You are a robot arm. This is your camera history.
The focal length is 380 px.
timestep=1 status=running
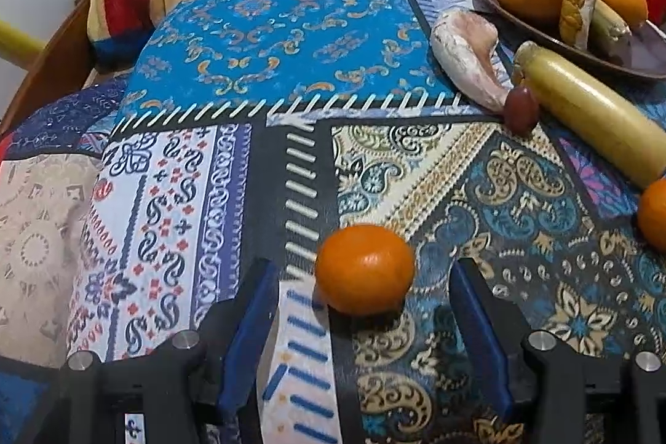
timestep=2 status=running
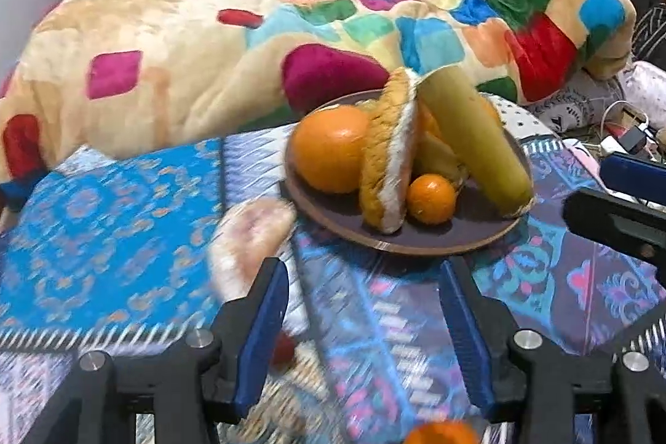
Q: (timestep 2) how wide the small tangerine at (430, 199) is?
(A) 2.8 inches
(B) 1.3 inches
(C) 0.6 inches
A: (B)
